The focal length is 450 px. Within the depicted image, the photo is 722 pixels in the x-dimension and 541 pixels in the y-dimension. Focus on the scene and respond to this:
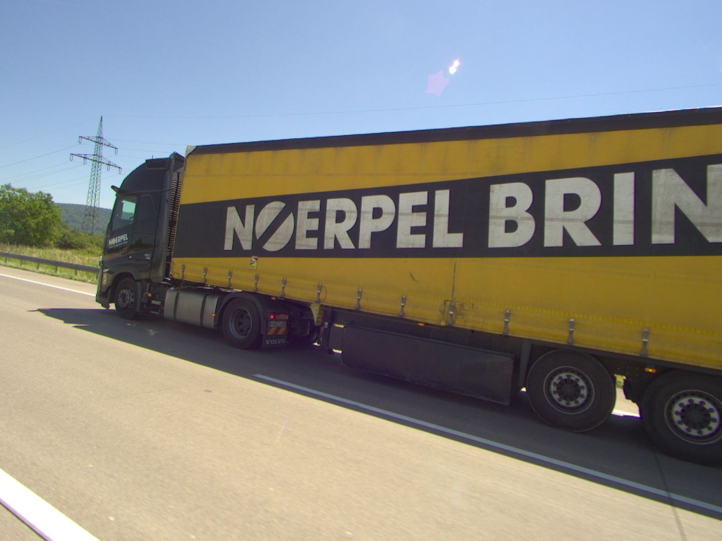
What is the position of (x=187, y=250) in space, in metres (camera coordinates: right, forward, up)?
(-3.74, 9.43, 0.42)

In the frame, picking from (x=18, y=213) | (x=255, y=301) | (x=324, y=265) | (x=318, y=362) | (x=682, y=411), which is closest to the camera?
(x=682, y=411)

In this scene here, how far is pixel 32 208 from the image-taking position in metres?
53.1

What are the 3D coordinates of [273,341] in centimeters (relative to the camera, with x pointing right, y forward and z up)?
(-172, 857, -133)

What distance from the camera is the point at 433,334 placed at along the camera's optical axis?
722 cm

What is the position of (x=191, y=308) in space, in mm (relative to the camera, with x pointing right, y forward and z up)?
(-3638, 9345, -774)

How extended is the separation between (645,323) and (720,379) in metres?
1.18

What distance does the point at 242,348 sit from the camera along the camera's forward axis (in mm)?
8720

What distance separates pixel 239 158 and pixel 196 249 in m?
2.34

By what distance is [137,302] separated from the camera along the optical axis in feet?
33.8

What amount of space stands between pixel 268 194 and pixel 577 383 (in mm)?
5986

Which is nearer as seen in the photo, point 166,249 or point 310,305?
point 310,305

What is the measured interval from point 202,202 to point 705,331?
907 centimetres

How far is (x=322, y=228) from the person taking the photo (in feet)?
25.7

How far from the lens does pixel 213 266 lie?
8.98 m

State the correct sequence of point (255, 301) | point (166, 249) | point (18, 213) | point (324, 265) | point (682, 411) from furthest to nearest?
point (18, 213)
point (166, 249)
point (255, 301)
point (324, 265)
point (682, 411)

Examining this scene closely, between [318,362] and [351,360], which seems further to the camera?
[318,362]

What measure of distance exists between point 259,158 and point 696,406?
7756 millimetres

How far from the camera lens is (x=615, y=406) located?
5614mm

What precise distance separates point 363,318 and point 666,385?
14.0ft

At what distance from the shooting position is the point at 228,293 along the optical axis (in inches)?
409

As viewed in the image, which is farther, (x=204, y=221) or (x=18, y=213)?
(x=18, y=213)

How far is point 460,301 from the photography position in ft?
21.4
